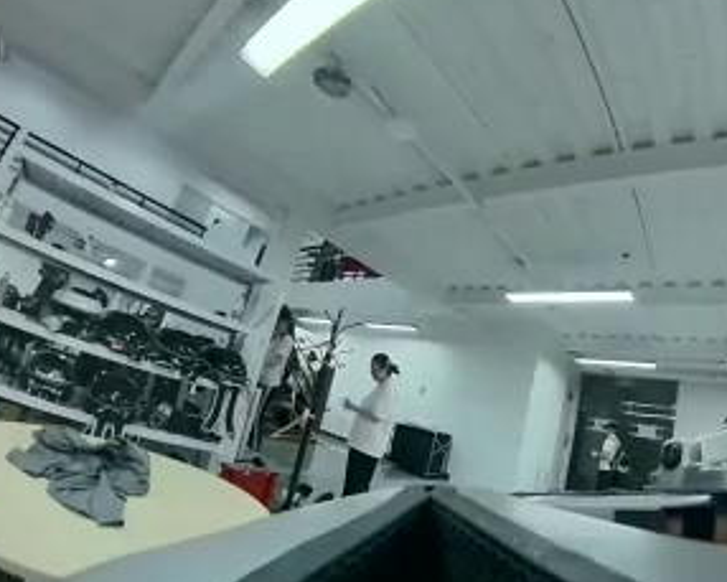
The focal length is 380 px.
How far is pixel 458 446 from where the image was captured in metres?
5.19

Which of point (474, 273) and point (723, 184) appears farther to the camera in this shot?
point (474, 273)

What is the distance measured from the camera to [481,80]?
6.075 feet

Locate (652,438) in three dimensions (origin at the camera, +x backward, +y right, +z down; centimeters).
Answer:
(-481.0, 455.3, 238.0)

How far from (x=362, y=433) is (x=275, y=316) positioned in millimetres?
1208

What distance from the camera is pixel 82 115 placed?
607.5 cm

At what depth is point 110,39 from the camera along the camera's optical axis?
222.3cm

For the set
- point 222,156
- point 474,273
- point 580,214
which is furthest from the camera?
point 474,273

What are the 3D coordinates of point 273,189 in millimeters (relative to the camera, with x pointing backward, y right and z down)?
(-3364, -811, -903)

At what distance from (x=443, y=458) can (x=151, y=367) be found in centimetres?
438.5

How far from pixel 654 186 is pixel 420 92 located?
5.356 ft

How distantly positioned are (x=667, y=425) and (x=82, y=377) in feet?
23.70

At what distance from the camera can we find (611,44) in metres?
1.36

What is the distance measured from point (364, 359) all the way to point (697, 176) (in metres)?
5.75

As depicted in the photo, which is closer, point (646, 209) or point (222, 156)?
point (646, 209)

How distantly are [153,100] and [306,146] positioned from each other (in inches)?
46.77

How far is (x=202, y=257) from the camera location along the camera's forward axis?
274.1cm

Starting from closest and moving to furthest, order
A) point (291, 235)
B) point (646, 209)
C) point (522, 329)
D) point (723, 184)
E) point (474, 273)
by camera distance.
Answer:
point (723, 184) < point (646, 209) < point (291, 235) < point (474, 273) < point (522, 329)

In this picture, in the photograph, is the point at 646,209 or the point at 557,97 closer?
the point at 557,97

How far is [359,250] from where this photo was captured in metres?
4.08

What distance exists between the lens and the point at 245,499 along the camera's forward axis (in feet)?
3.90

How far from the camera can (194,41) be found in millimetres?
1888

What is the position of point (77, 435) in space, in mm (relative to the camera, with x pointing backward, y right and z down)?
(-971, -849, 411)
